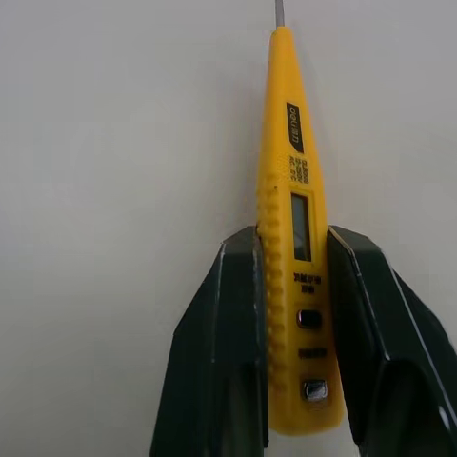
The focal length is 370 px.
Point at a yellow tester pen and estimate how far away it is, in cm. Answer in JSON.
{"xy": [290, 286], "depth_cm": 8.0}
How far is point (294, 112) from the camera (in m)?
0.106
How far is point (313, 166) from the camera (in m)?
0.099
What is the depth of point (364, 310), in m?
0.063
